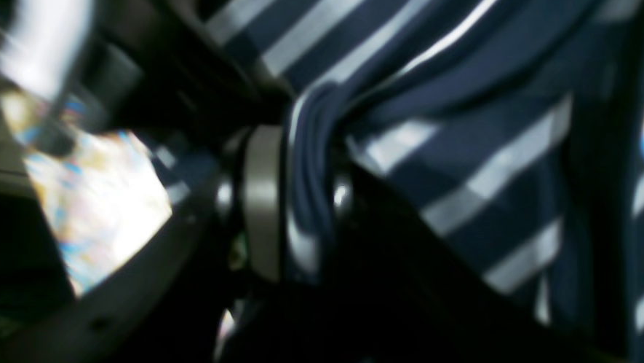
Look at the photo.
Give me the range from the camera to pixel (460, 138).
18.1 centimeters.
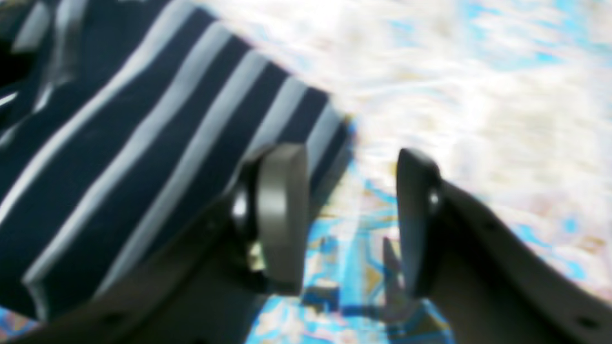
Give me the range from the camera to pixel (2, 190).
23.2 centimeters.
